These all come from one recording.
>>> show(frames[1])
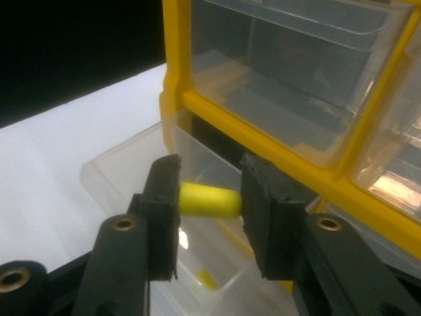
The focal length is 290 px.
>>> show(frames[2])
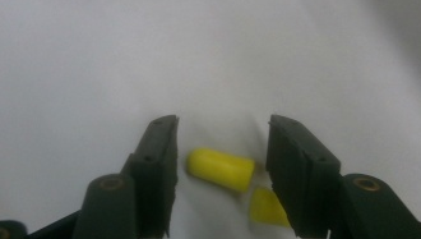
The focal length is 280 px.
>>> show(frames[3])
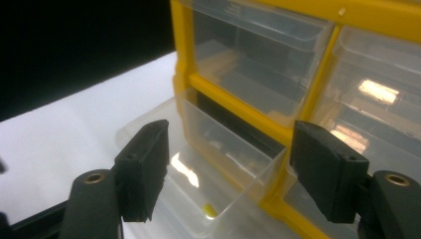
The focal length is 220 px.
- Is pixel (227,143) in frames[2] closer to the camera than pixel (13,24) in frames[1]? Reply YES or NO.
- YES
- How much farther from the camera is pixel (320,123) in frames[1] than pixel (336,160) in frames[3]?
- 8.4 cm
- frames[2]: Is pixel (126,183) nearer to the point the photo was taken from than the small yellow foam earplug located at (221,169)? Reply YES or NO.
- YES
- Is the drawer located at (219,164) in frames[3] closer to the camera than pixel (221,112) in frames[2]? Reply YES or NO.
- NO
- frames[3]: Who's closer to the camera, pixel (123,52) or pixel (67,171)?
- pixel (67,171)
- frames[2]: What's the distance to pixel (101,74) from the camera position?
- about 11.6 cm
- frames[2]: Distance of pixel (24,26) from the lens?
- about 11.6 cm
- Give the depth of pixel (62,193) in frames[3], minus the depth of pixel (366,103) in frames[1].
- 12.8 cm
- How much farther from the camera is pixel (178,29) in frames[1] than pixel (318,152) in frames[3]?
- 10.2 cm
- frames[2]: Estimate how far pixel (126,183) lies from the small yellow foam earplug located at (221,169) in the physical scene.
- about 4.5 cm
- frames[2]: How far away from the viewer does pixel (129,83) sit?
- about 11.6 cm
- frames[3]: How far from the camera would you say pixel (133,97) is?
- about 39.3 cm
